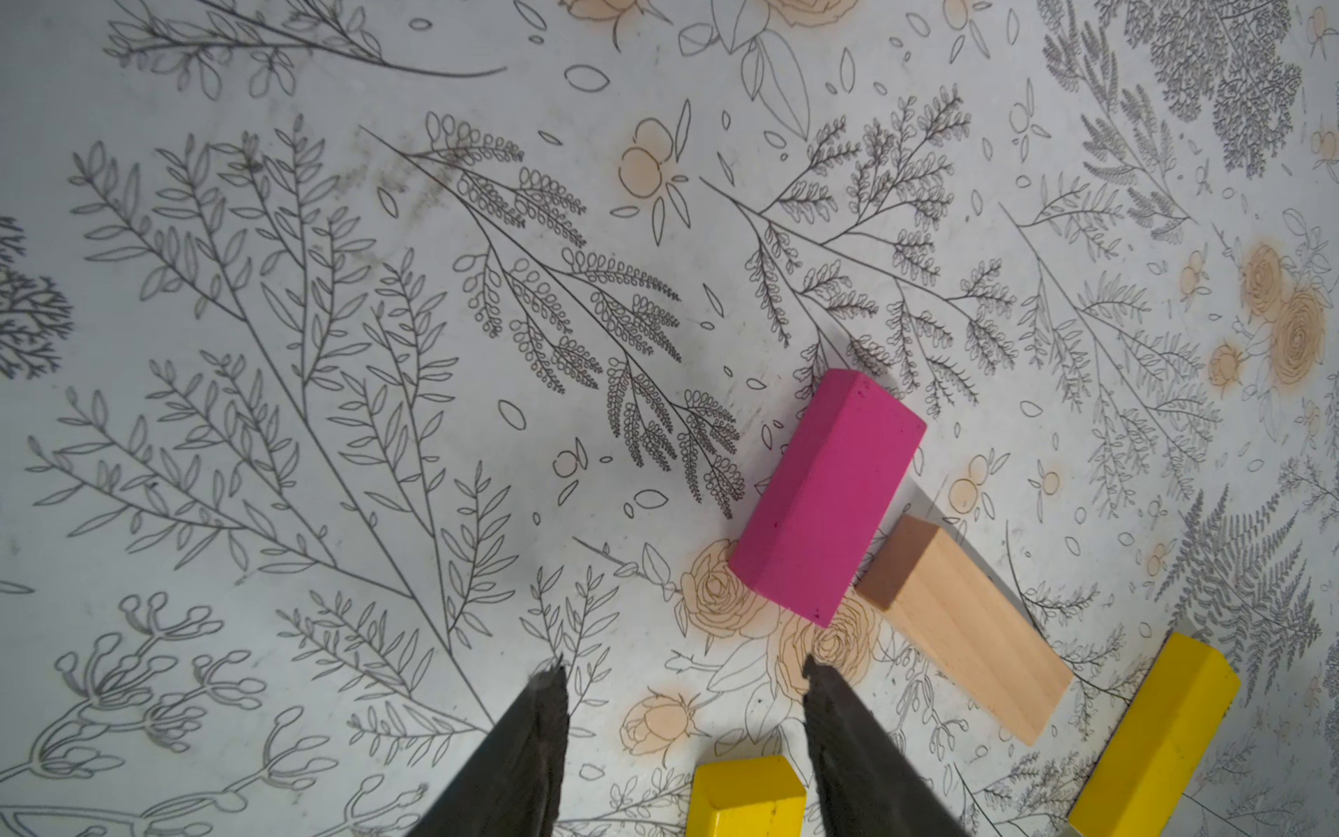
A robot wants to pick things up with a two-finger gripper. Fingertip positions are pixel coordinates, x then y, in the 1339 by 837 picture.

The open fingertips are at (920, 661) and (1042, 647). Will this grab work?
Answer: No

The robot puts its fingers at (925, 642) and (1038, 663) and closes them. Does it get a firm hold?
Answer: No

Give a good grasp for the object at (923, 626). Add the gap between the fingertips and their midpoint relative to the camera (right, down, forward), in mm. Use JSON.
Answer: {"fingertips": [[917, 698], [1003, 564]], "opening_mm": 52, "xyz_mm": [98, 67, 160]}

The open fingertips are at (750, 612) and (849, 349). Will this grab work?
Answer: Yes

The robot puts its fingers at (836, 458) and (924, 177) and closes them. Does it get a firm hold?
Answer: No

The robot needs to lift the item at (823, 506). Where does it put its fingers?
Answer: [[764, 619], [862, 356]]

